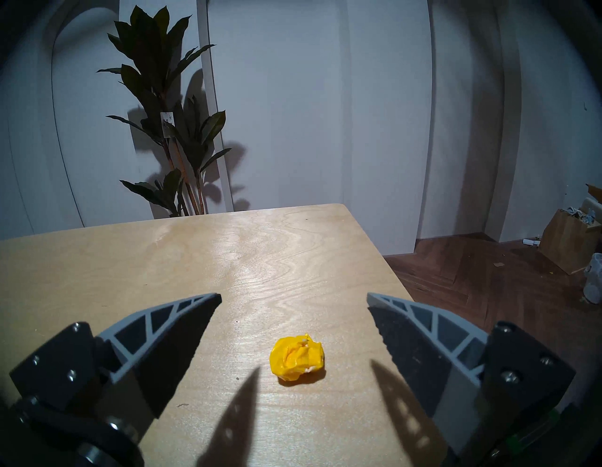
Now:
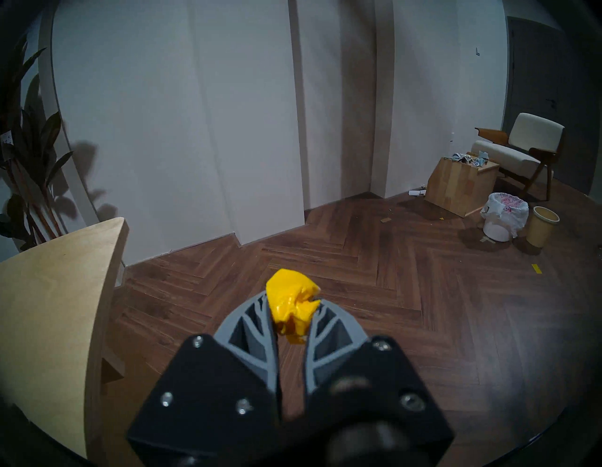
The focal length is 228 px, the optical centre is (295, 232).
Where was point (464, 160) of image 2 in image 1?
[577, 215]
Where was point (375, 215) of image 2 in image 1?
[488, 257]
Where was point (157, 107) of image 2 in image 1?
[303, 124]
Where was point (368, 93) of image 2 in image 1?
[494, 133]
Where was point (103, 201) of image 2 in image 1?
[241, 195]
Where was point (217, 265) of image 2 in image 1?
hidden
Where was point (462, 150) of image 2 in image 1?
[575, 204]
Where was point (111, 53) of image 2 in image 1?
[269, 68]
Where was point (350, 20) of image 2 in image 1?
[481, 63]
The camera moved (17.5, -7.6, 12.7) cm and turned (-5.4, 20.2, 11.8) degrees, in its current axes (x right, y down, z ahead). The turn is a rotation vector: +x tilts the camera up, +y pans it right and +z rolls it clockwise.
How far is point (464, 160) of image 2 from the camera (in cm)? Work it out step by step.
Same point in image 1: (577, 215)
Lens distortion: too large to triangulate
Estimated depth ≈ 151.8 cm
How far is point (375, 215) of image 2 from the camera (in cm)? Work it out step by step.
Same point in image 1: (488, 257)
Lens distortion: too large to triangulate
Estimated depth ≈ 173.2 cm
